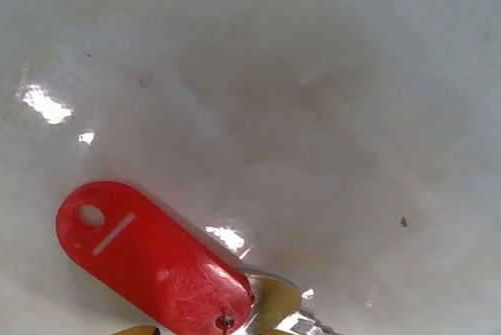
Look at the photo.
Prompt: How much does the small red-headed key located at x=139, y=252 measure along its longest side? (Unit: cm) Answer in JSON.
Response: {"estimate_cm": 5}

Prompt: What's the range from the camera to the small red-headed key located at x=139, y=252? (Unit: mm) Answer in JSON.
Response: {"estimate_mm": 84}

